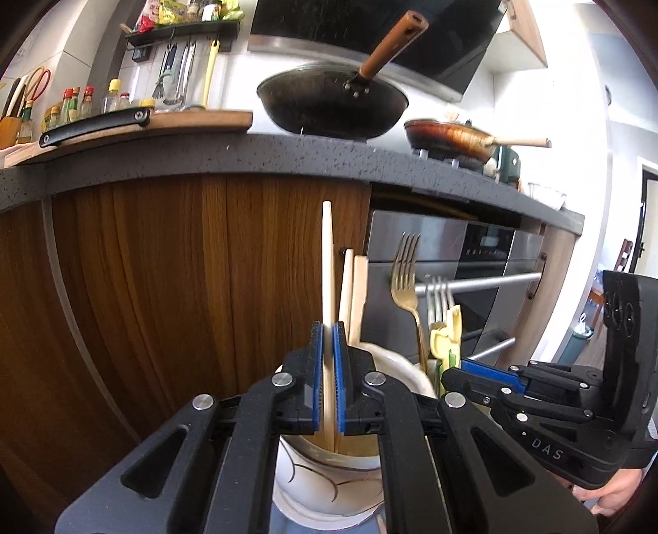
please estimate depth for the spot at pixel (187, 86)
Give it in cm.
Estimated at 56.3 centimeters.

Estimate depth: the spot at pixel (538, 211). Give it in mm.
Approximately 435 millimeters.

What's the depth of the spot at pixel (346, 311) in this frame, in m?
Maybe 0.147 meters.

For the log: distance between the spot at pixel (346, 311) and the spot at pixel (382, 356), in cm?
Looks like 3.4 centimeters.

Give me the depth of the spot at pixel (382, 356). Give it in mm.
I'd say 140 millimeters.

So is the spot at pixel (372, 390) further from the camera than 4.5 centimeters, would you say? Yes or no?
yes

